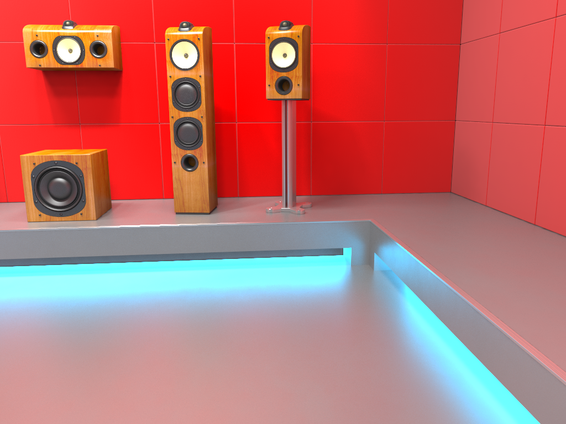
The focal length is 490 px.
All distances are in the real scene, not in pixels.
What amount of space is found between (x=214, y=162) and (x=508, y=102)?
66.7 inches

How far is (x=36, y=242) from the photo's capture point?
8.16ft

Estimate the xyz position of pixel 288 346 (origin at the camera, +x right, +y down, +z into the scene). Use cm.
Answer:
(2, 49, 176)

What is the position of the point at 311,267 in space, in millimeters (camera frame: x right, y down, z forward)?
(153, 299, 2643)

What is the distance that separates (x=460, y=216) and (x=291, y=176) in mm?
969

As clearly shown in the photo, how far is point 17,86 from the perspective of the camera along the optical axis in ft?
10.0

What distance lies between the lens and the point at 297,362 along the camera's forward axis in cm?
166

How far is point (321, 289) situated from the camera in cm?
233

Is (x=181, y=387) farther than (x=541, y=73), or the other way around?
(x=541, y=73)

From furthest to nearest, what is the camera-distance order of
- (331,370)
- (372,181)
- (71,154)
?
1. (372,181)
2. (71,154)
3. (331,370)

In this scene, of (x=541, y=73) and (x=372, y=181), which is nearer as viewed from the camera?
(x=541, y=73)

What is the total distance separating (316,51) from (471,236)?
1.61 meters

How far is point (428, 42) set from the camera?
324cm

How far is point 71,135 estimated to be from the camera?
3.15 m

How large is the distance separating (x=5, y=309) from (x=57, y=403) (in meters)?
0.87

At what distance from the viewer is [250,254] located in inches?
111

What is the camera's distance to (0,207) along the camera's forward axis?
119 inches

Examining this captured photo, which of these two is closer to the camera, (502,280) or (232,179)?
(502,280)

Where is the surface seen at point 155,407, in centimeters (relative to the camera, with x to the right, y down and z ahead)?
(-37, 56, 141)

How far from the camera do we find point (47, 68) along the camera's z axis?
115 inches

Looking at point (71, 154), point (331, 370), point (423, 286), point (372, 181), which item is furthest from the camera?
point (372, 181)

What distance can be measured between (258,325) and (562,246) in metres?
1.35

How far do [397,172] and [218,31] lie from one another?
1512 millimetres
